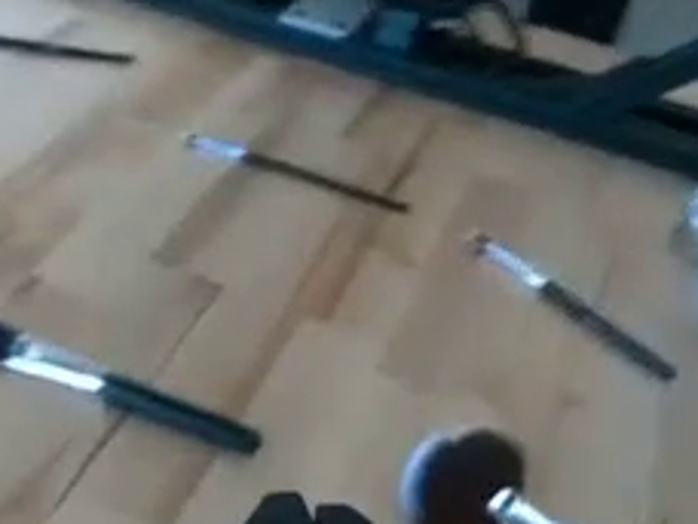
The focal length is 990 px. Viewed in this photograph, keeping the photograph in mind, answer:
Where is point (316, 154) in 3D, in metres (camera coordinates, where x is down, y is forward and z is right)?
(-0.065, 0.625, -0.021)

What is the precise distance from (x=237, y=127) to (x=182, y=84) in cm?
6.0

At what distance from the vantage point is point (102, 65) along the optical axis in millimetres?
663

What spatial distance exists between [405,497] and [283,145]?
0.938 ft

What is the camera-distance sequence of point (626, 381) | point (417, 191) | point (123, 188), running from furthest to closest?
point (417, 191), point (123, 188), point (626, 381)

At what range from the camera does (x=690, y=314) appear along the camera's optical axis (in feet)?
1.860

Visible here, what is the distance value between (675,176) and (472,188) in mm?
149

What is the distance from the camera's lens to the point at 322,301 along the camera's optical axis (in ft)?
1.668

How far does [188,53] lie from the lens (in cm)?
70.2

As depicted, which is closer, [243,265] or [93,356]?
[93,356]

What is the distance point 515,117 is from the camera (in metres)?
0.709

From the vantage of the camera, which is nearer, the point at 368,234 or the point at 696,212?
the point at 368,234

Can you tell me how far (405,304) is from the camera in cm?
52.0

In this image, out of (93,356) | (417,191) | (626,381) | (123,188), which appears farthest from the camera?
(417,191)

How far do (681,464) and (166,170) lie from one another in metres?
0.317

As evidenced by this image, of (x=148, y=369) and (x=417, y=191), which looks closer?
(x=148, y=369)

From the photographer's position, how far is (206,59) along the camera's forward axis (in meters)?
0.699

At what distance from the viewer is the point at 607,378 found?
1.654 ft

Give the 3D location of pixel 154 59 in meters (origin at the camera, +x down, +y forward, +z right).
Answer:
(-0.137, 0.685, -0.134)

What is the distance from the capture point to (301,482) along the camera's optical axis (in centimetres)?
40.5

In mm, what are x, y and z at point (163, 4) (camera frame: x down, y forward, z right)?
(-190, 748, -139)

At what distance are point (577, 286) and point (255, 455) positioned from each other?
233 millimetres

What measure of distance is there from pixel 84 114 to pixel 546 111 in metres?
0.309
